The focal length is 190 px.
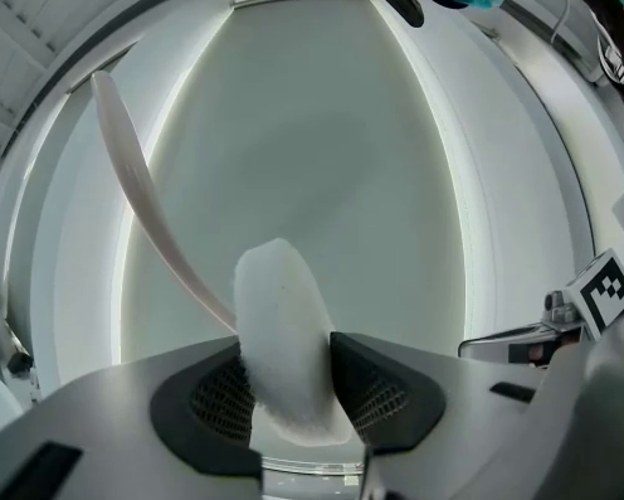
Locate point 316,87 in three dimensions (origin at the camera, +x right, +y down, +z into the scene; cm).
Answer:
(1.8, -44.9, 42.8)

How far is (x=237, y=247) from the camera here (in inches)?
14.27

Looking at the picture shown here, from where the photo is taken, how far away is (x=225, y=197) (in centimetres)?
38.2

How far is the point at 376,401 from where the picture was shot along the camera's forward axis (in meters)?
0.065

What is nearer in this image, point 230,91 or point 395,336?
point 395,336

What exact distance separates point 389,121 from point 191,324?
0.649 metres

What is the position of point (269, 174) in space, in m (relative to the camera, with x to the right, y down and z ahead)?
(-0.090, -0.163, 0.385)

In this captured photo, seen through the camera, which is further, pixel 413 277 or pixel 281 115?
pixel 281 115

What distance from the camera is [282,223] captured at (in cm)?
36.6

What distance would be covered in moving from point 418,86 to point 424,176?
0.336m

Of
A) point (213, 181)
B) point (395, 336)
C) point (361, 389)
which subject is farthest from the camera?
point (213, 181)

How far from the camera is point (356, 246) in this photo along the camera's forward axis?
1.152 ft

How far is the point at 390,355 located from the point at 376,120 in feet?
1.649

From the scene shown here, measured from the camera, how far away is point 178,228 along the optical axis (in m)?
0.378

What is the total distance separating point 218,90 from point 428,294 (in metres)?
0.798

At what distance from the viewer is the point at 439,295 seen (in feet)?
1.076

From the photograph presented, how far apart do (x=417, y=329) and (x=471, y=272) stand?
0.159 m

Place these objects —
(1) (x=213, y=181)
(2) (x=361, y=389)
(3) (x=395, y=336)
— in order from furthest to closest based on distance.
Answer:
(1) (x=213, y=181) > (3) (x=395, y=336) > (2) (x=361, y=389)

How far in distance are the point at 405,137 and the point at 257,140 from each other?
1.156ft

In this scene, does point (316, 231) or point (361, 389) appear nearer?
point (361, 389)

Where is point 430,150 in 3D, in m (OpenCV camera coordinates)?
(0.281, -0.230, 0.378)

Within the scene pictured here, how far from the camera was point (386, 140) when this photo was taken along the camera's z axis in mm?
386

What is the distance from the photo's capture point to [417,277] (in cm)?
33.6
